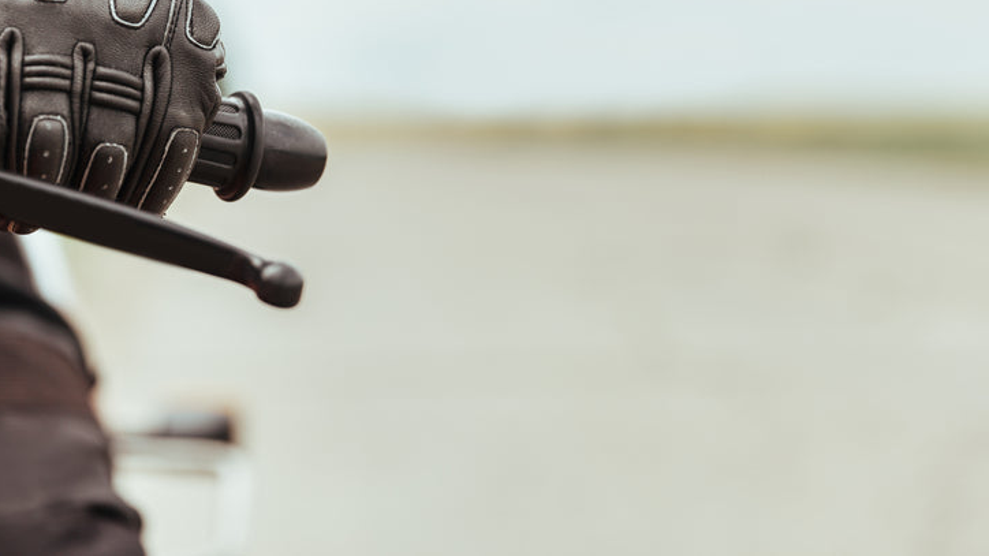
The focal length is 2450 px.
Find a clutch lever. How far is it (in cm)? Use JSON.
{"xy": [26, 208], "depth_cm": 72.0}
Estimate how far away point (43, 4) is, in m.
0.793
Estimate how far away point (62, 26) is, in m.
0.794
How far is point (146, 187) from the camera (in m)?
0.833
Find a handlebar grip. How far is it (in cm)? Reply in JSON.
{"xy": [257, 150], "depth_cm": 88.3}
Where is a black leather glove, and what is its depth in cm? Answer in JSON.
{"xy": [68, 74], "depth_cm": 79.3}
